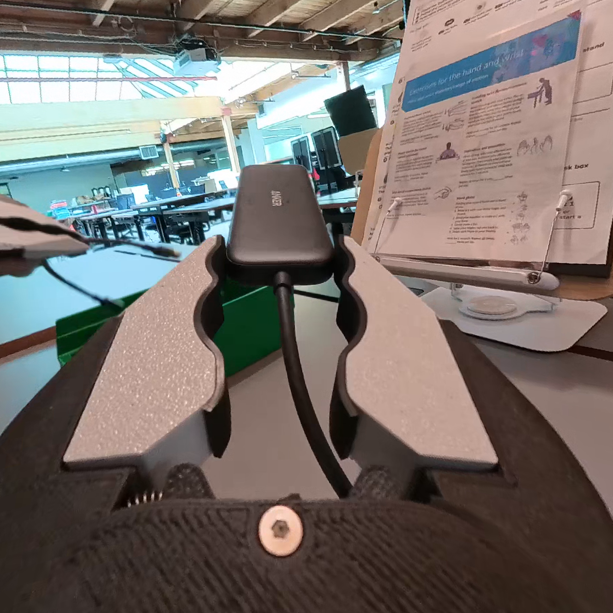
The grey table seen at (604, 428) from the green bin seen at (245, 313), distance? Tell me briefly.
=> Around 368 millimeters, point to point.
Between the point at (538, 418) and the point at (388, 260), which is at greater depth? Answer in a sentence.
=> The point at (388, 260) is the more distant one.
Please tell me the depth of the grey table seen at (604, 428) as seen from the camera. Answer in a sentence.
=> It's roughly 334 millimeters from the lens.
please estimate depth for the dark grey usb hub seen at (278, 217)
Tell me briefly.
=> Close to 146 millimeters.
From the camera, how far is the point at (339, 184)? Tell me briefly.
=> About 4745 millimeters from the camera.
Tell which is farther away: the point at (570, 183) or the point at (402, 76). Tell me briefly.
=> Looks like the point at (402, 76).
